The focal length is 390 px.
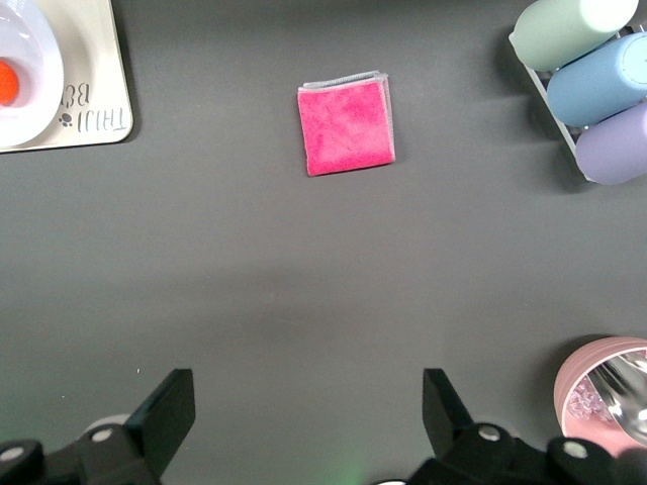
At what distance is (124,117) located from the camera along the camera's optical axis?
56.0cm

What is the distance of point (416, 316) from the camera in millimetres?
589

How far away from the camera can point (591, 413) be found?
0.565 metres

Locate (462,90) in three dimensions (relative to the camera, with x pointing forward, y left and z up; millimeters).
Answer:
(513, -178, 202)

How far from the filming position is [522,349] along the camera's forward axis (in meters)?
0.584

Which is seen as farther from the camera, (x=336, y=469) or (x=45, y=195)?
(x=336, y=469)

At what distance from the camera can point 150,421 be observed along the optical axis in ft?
0.379

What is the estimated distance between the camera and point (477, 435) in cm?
10.3

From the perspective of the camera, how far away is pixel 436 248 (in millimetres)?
563

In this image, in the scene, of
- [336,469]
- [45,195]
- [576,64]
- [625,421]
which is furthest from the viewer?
[336,469]

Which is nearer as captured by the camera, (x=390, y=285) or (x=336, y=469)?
(x=390, y=285)

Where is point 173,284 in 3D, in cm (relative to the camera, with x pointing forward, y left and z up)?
(61.7, 24.3, -6.4)

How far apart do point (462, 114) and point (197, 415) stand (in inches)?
25.02

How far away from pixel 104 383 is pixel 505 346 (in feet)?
2.181

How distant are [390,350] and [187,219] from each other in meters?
0.369

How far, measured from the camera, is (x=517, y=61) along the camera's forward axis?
1.638ft

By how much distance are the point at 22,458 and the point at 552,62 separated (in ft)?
1.801

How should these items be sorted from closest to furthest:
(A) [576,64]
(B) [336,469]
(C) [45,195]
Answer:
(A) [576,64] < (C) [45,195] < (B) [336,469]

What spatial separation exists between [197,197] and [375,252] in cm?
27.5

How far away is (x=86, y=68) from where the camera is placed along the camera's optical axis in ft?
1.815

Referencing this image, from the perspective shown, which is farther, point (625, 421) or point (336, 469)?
point (336, 469)

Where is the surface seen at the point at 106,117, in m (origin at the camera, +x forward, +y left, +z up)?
(0.564, 0.320, 0.183)

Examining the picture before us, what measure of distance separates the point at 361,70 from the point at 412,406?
0.511 meters
